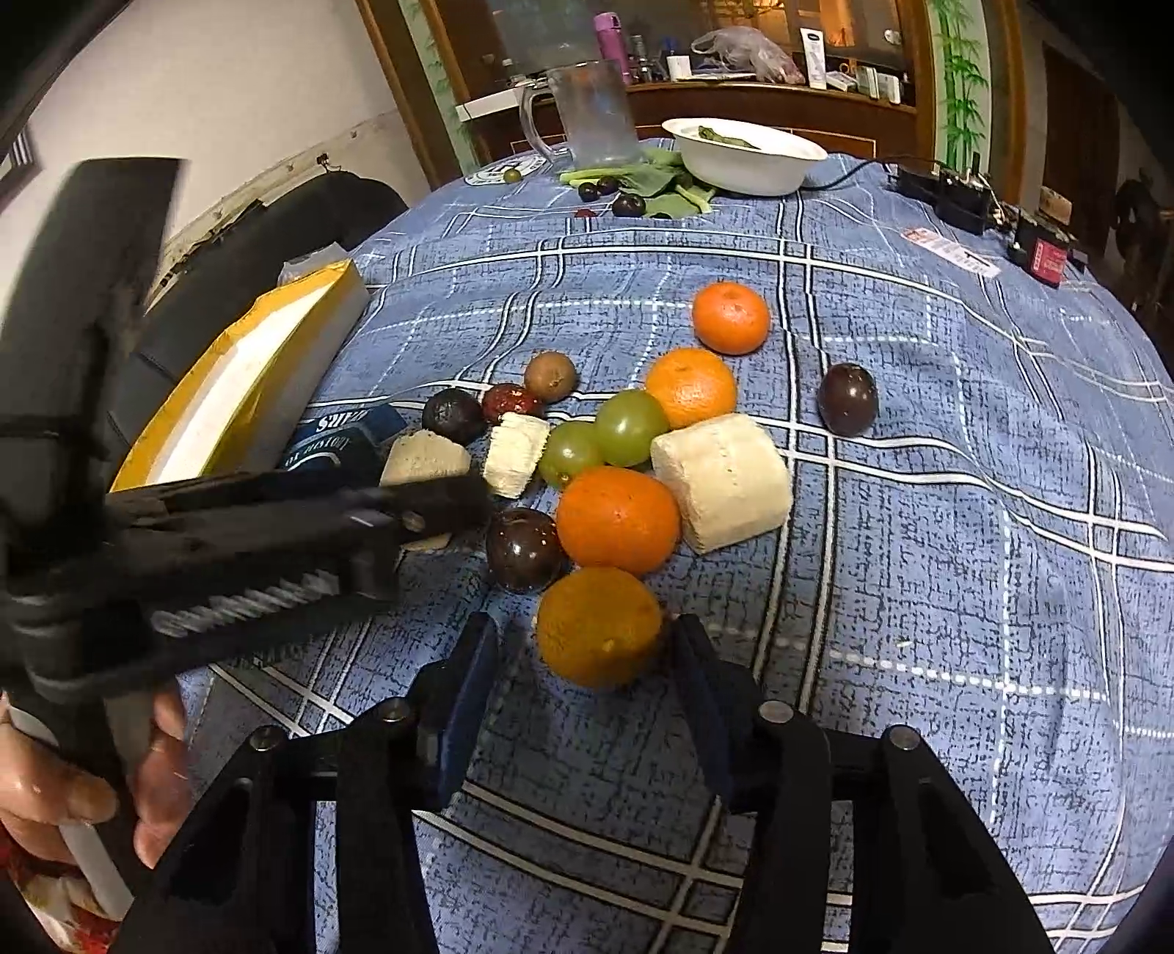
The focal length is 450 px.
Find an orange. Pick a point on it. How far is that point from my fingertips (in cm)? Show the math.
Where the fingertips would meet: at (584, 630), depth ≈ 12.9 cm
Orange: at (613, 518), depth ≈ 12.0 cm
Ahead = object depth − fingertip depth = 12.0 − 12.9 = -0.9 cm
Right of the fingertips ≈ 0.8 cm
Down from the fingertips ≈ -3.3 cm
Distance = √(ahead² + right² + down²) = √((-0.9)² + 0.8² + (-3.3)²) = 3.5 cm
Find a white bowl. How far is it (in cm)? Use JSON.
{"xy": [776, 166], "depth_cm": 26.4}
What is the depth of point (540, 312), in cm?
24.1
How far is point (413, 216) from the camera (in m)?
0.463
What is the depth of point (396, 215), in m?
1.121
